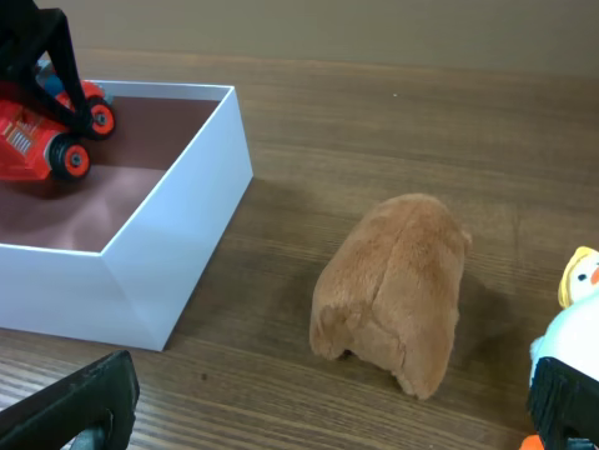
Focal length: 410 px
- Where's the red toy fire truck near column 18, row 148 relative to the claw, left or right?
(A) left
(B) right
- A
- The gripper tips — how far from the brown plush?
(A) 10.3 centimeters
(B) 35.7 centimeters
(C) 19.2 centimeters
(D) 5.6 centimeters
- A
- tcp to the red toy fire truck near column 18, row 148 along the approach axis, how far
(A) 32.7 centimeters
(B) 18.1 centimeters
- B
